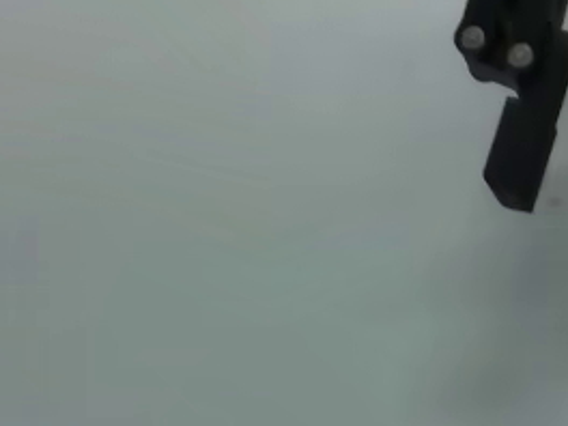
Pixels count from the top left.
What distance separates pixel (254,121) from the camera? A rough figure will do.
~29 centimeters
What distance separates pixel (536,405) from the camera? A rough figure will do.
~26 centimeters
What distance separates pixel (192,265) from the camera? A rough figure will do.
~28 centimeters
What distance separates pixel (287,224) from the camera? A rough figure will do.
~28 centimeters
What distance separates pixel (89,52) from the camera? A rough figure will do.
~30 centimeters
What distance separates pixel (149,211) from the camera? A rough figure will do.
~29 centimeters
